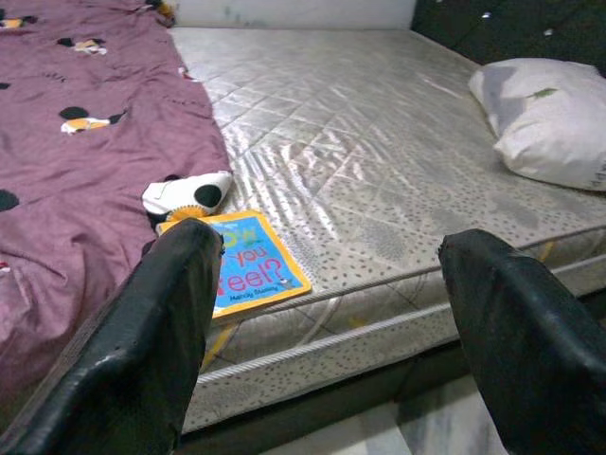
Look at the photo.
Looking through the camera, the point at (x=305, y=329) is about 52 cm away.
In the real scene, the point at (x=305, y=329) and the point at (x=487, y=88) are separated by 92 cm, point to point.
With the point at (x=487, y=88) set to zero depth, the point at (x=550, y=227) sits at -38 cm.
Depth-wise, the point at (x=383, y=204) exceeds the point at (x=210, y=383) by 22 cm.
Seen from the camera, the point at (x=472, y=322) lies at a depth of 9 cm.
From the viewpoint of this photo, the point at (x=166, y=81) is 97 cm away.
